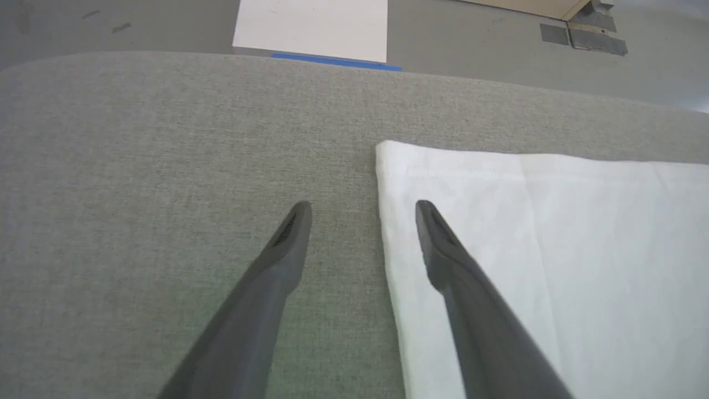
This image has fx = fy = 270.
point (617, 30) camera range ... 65.5 cm
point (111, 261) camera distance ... 13.0 cm
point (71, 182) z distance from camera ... 13.8 cm
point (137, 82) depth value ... 15.6 cm
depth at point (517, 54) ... 60.7 cm
